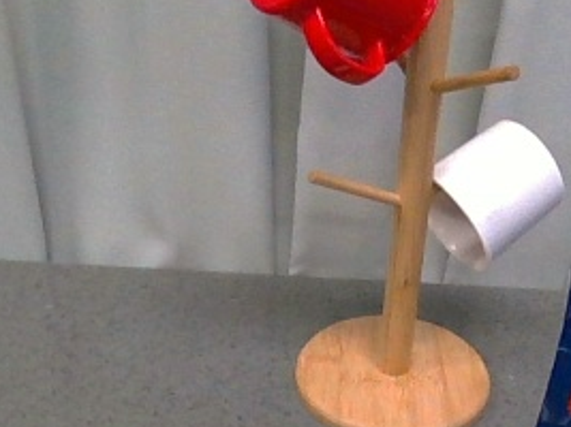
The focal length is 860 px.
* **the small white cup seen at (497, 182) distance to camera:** 19.6 in
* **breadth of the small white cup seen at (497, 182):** 3.4 in
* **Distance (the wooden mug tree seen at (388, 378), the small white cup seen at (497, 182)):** 5.9 in
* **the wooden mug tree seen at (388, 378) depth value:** 22.5 in
